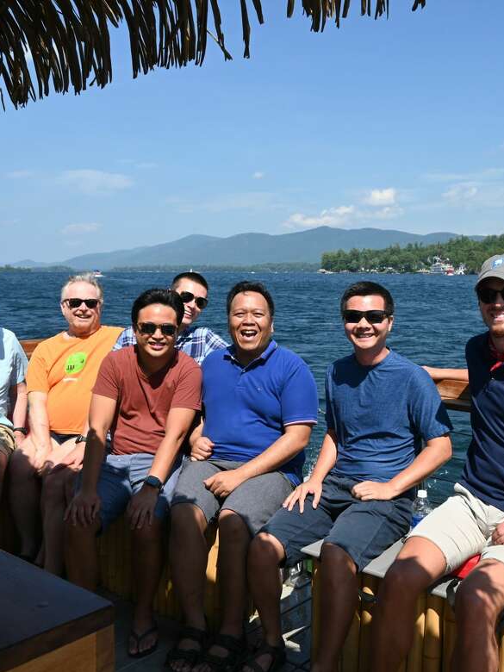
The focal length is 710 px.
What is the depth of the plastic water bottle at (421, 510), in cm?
353.7
